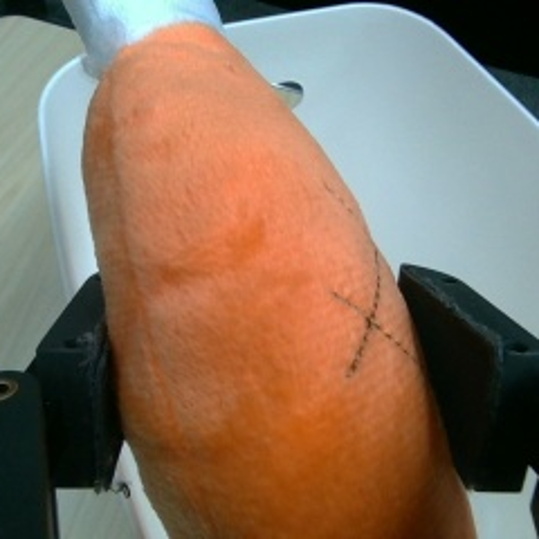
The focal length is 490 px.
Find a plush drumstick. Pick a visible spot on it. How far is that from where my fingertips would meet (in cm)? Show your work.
Where the fingertips would meet: at (268, 302), depth ≈ 11.4 cm
Plush drumstick: at (284, 432), depth ≈ 6.8 cm
Forward = object depth - fingertip depth = 6.8 - 11.4 = -4.6 cm
Right of the fingertips ≈ -0.2 cm
Down from the fingertips ≈ 1.5 cm
Total distance = sqrt(forward^2 + right^2 + down^2) = sqrt((-4.6)^2 + (-0.2)^2 + 1.5^2) = 4.8 cm
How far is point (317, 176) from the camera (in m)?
0.081
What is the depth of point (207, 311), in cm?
7.0
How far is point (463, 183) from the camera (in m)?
0.232
